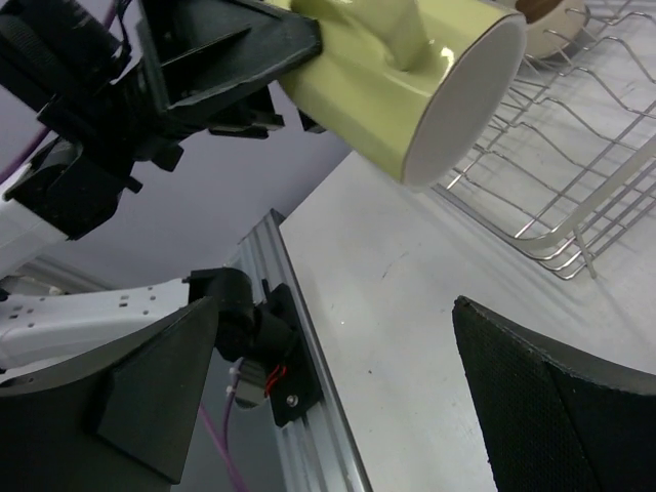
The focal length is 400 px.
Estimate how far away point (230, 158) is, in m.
0.66
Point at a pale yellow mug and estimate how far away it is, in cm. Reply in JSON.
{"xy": [408, 81], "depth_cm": 14.2}
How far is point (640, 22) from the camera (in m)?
0.41
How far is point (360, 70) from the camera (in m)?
0.15
